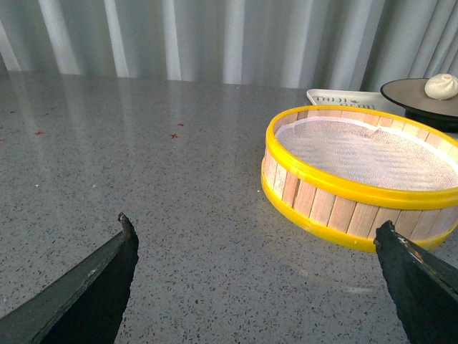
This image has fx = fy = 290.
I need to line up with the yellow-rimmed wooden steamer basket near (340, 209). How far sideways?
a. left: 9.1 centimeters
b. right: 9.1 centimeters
b. right: 9.1 centimeters
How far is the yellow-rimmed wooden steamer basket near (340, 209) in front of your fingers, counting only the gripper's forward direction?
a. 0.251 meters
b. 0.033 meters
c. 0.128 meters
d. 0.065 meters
c. 0.128 meters
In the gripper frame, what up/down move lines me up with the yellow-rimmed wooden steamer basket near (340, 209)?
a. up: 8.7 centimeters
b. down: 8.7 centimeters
b. down: 8.7 centimeters
